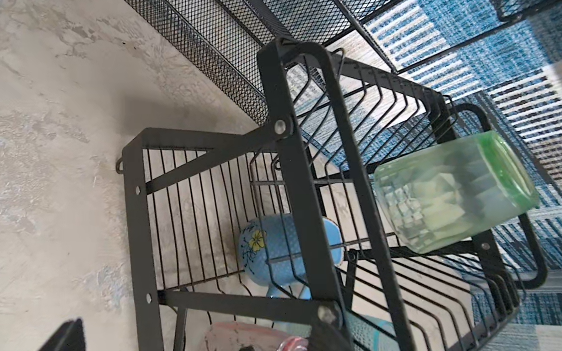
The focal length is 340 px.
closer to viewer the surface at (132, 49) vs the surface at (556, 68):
The surface at (132, 49)
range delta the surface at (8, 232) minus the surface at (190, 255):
-12 cm
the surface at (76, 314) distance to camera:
29 cm
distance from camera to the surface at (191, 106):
46 cm
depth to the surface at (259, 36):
48 cm
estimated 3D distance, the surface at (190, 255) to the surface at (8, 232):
19 cm
